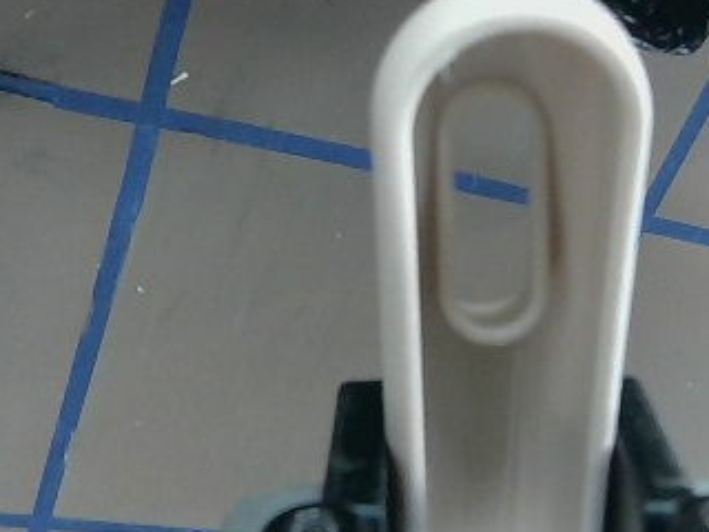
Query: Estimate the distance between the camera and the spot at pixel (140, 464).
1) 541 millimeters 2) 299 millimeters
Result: 1
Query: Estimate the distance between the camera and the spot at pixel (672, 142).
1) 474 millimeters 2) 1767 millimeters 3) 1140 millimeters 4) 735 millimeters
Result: 1
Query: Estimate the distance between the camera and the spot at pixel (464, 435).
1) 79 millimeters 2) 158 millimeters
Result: 2
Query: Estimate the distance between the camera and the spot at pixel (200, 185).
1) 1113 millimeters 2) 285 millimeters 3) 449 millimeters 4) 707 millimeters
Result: 3
